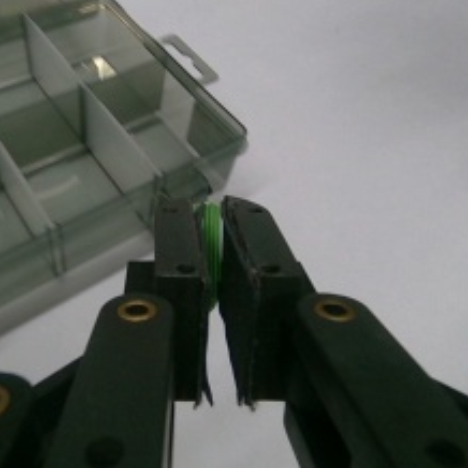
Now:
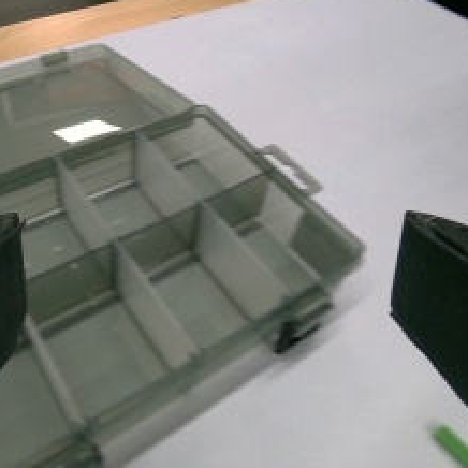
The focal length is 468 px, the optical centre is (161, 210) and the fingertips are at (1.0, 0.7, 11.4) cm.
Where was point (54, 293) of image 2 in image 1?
out of view
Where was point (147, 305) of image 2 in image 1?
[14, 185]
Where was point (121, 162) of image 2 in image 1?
[18, 56]
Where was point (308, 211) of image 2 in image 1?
[199, 100]
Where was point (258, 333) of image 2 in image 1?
[130, 209]
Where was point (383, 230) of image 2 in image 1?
[287, 134]
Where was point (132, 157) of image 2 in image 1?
[26, 49]
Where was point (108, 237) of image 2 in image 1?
out of view
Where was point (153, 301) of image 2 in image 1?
[16, 177]
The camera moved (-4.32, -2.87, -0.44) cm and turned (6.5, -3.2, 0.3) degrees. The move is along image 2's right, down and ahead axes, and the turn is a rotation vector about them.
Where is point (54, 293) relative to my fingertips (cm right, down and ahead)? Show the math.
In image 1: out of view, so can't triangulate
Depth by eye ≈ 20.8 cm
Right of the camera = (x − centre x) × depth / focal length = (54 − 161) × 20.8 / 468 = -4.8 cm
Down from the camera = (y − centre y) × depth / focal length = (293 − 210) × 20.8 / 468 = 3.7 cm
Offset = (right, down, depth) − fingertips = (-4.8, 3.7, 20.8) − (1.0, 0.7, 11.4) = (-5.8, 3.0, 9.4) cm
If I closed now, would that point be between the fingertips? no
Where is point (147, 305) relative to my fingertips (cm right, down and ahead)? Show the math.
In image 1: (14, 185)
Lens distortion: small
Without the rotation = (14, 185) rotated by (-6.5, 3.2, -0.3) degrees = (42, 239)
Disparity in x = 42 − 147 = -105 px
Pixels from centre = 42 − 161 = -119 px
Depth = (focal length × move right − pixels from centre × move ahead) / disparity = (468 × (-4.32) − (-119) × (-0.44)) / (-105) = (-2021.76 − 52.36) / (-105) = -2074.12 / (-105) = 19.8 cm
Right of the camera = (x − centre x) × depth / focal length = (147 − 161) × 19.8 / 468 = -0.6 cm
Down from the camera = (y − centre y) × depth / focal length = (305 − 210) × 19.8 / 468 = 4.0 cm
Offset = (right, down, depth) − fingertips = (-0.6, 4.0, 19.8) − (1.0, 0.7, 11.4) = (-1.6, 3.3, 8.4) cm
If I closed now, would that point be between the fingertips? no
